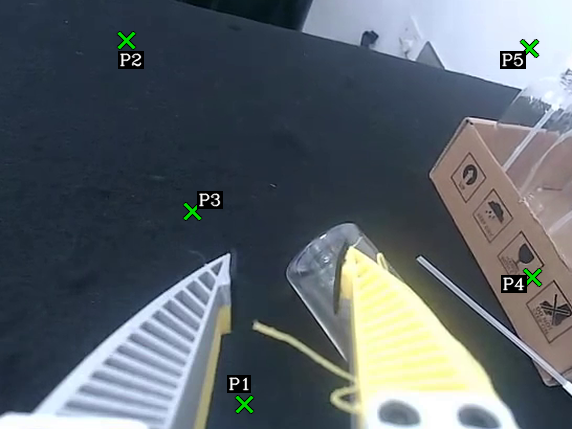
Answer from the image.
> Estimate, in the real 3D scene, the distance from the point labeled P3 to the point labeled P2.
0.173 m.
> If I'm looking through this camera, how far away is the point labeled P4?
0.249 m.
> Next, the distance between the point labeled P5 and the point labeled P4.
1.022 m.
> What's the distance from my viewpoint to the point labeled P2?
0.351 m.
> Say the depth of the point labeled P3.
0.258 m.
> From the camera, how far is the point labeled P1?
0.198 m.
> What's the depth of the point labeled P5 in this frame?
1.079 m.
